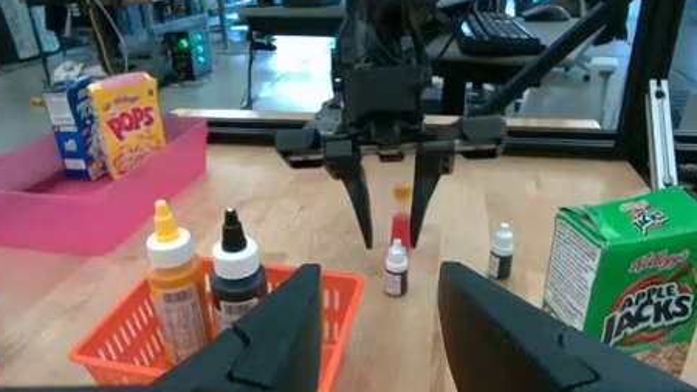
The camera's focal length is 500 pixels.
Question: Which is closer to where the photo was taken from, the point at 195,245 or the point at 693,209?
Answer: The point at 693,209.

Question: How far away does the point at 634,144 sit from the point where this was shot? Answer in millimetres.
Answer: 642 mm.

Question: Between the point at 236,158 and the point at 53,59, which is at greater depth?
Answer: The point at 53,59.

